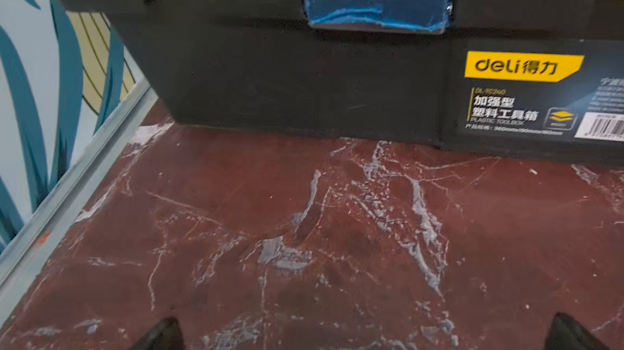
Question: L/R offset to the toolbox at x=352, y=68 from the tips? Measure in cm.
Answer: 0.6 to the left

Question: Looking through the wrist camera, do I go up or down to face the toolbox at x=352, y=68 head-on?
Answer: up

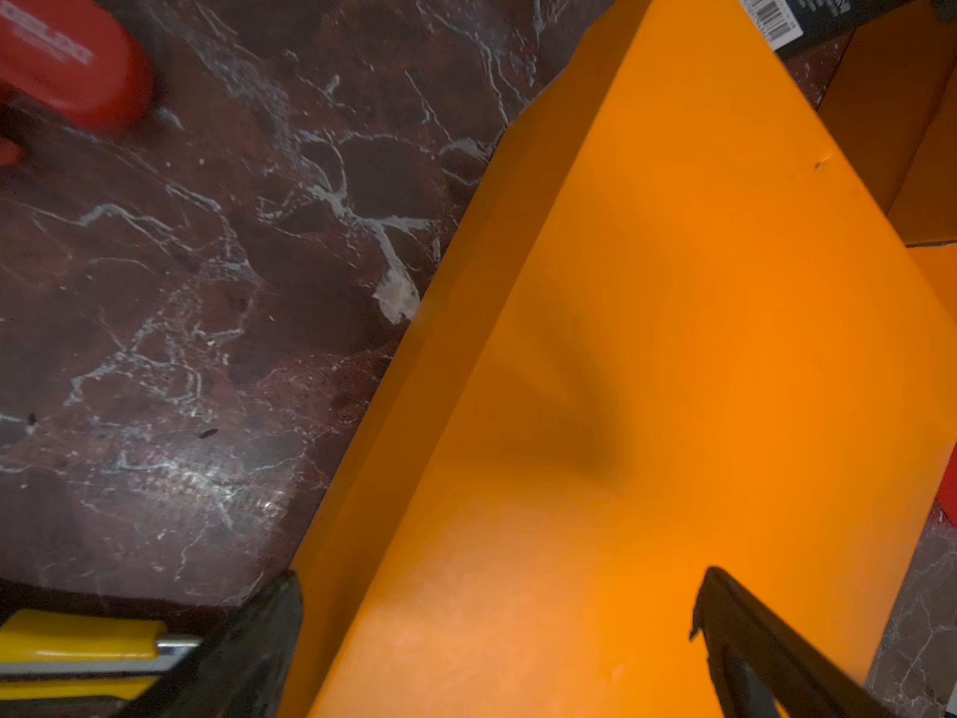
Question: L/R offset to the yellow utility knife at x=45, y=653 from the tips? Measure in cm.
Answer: 17.1 to the left

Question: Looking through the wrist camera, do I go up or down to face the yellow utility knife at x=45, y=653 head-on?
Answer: down

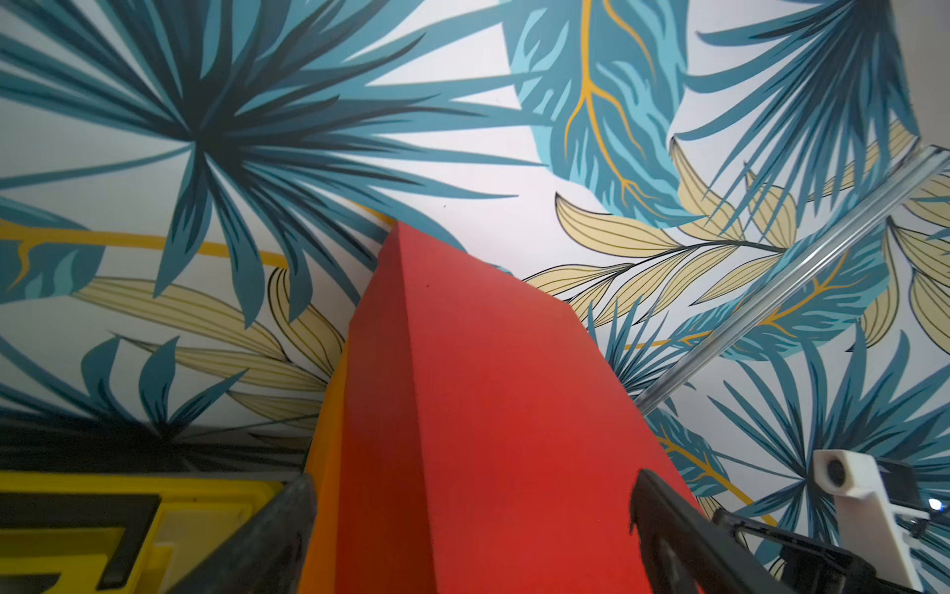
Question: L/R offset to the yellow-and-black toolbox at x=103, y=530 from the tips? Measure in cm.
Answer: 32.7 to the left

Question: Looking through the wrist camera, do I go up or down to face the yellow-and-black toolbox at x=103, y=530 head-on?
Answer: down

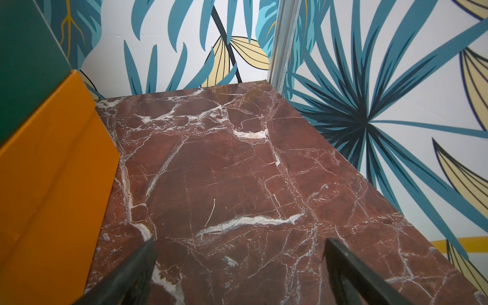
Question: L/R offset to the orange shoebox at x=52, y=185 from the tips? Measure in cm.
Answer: 14.9 to the left

